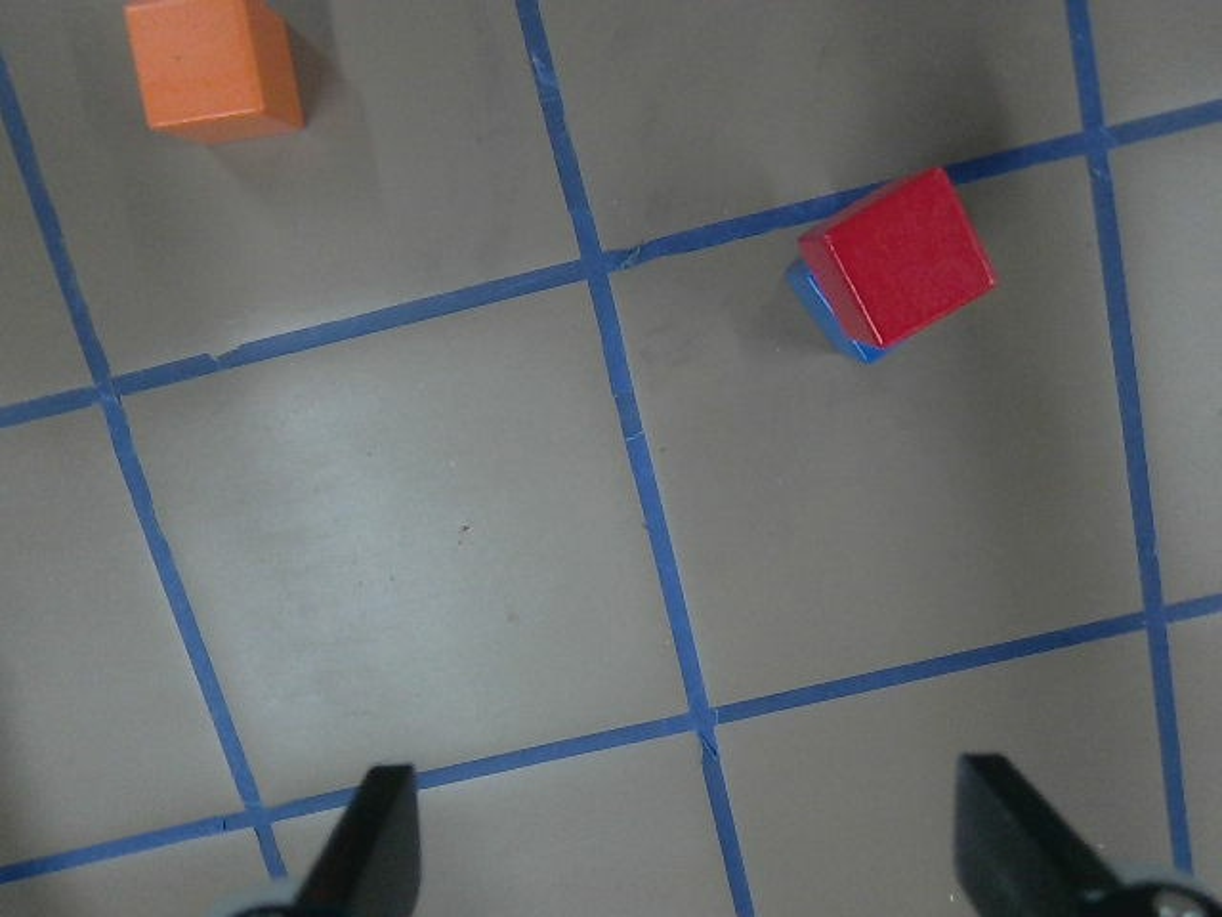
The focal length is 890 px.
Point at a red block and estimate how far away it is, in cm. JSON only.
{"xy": [898, 258], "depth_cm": 32.9}
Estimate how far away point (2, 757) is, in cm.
47.2
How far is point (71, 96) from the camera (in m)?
0.404
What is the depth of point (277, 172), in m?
0.411
